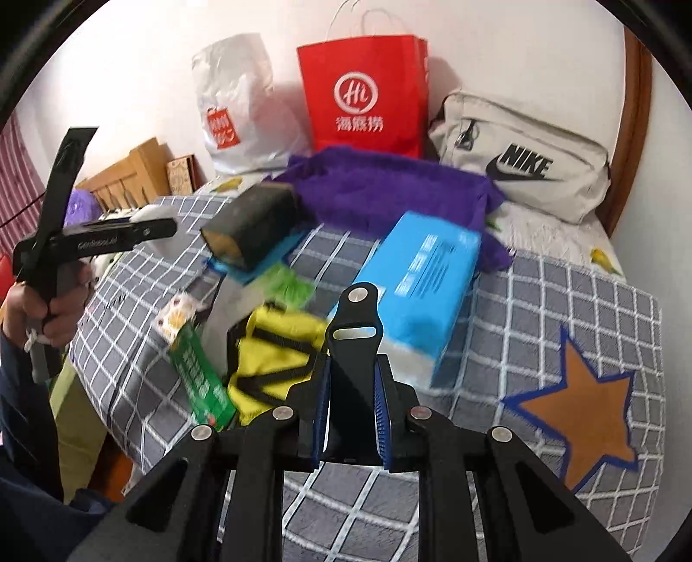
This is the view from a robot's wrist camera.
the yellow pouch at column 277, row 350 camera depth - 204mm.
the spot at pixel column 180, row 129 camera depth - 663mm.
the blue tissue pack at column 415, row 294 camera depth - 198mm.
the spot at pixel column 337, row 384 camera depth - 110mm.
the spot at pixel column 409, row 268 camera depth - 216mm.
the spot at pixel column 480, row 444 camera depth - 63mm.
